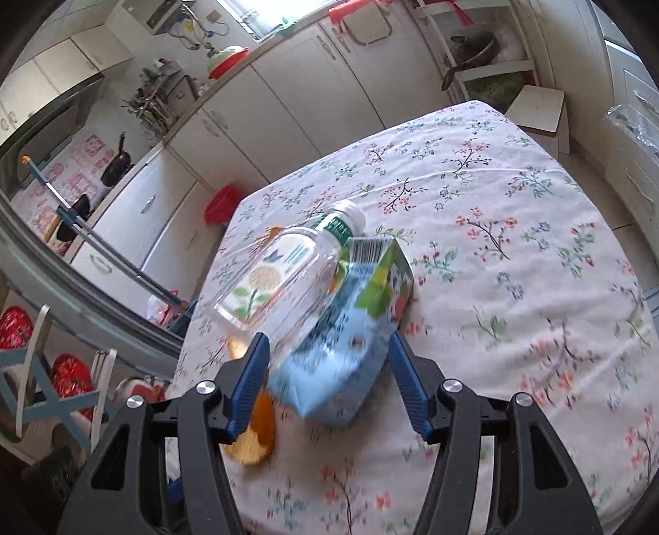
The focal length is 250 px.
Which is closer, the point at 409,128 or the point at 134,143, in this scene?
the point at 409,128

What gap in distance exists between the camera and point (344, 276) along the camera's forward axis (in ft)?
0.572

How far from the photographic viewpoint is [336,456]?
13.3cm

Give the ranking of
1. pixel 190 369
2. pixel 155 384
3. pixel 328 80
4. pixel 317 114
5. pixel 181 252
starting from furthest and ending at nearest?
pixel 181 252 → pixel 317 114 → pixel 328 80 → pixel 155 384 → pixel 190 369

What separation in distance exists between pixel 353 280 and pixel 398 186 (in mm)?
148

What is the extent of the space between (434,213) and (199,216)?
1.449 metres

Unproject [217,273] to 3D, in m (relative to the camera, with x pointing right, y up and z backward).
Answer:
(-0.175, -0.008, -0.371)

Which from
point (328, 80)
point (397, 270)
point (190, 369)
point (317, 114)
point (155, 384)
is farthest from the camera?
point (317, 114)

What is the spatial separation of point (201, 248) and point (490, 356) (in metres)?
1.467

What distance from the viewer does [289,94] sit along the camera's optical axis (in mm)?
979

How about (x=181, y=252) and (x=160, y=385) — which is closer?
(x=160, y=385)

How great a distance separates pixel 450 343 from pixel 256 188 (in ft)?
4.916

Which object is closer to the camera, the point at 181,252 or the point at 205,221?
the point at 181,252

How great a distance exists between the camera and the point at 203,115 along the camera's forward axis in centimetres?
104.7

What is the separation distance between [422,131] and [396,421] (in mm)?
345

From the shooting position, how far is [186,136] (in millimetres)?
1144

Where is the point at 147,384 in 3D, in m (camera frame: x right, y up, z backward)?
(-0.408, -0.258, -0.412)

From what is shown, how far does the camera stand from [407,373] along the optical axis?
0.087 meters

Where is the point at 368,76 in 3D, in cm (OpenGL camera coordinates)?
(16.9, 84.2, -87.1)

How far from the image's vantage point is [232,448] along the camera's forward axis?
15.1 cm

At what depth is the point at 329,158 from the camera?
0.397 m

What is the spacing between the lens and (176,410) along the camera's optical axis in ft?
0.214

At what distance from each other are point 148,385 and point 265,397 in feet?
1.482
